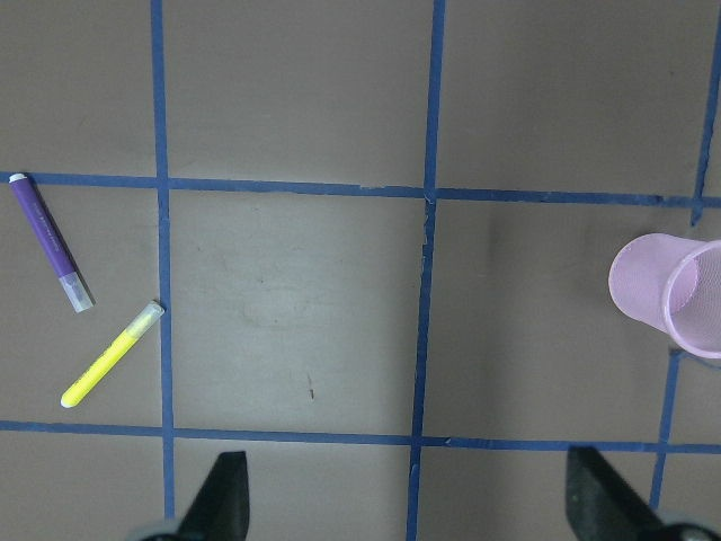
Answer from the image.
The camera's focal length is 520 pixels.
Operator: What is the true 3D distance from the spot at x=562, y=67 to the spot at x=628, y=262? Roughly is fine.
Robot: Around 7 inches.
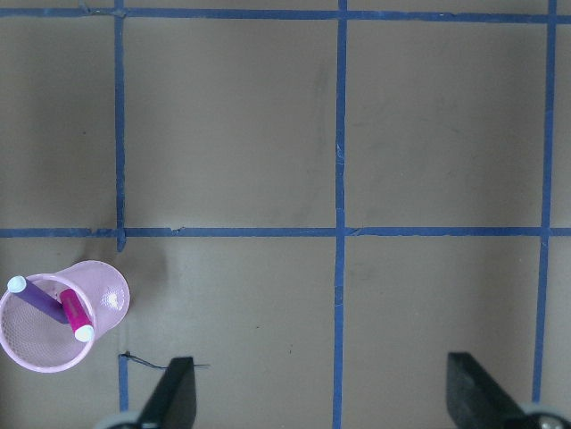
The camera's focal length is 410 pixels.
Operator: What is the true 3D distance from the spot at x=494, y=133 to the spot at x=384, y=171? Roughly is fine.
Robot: Around 5 inches.
